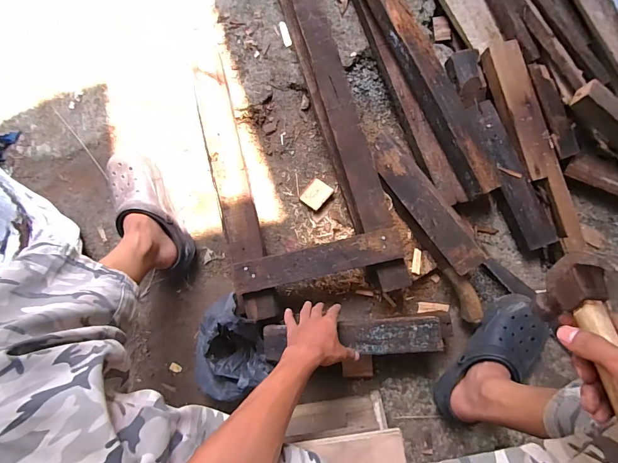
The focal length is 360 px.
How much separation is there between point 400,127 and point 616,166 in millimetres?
430

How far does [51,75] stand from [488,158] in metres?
1.14

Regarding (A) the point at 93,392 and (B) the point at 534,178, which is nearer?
(A) the point at 93,392

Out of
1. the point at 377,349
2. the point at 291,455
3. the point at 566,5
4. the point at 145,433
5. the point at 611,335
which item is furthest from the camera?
the point at 566,5

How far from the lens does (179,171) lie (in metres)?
0.79

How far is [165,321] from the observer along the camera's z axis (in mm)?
798

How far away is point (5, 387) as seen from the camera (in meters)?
0.30

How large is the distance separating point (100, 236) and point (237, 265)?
1.179 feet

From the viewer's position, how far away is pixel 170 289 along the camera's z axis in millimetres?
801

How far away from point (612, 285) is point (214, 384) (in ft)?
2.69

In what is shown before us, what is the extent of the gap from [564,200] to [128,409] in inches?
31.32

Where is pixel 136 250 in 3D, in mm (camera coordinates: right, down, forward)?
(-304, 34, 637)

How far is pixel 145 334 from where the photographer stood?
78.9 centimetres

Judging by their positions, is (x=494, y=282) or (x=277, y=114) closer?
(x=494, y=282)

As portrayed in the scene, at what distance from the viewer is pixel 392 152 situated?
0.73 m

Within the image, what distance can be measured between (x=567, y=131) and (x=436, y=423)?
24.82 inches

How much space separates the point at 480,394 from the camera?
60.8 cm

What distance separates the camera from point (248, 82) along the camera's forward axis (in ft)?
2.70

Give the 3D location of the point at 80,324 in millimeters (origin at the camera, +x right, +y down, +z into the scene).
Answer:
(-275, 111, 433)

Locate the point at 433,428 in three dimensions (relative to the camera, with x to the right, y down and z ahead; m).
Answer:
(0.248, 0.393, 0.721)

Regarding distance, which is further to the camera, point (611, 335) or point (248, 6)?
point (248, 6)

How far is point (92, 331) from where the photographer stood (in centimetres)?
41.2

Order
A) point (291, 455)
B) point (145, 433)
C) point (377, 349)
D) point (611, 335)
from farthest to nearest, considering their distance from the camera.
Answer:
point (377, 349) → point (291, 455) → point (145, 433) → point (611, 335)
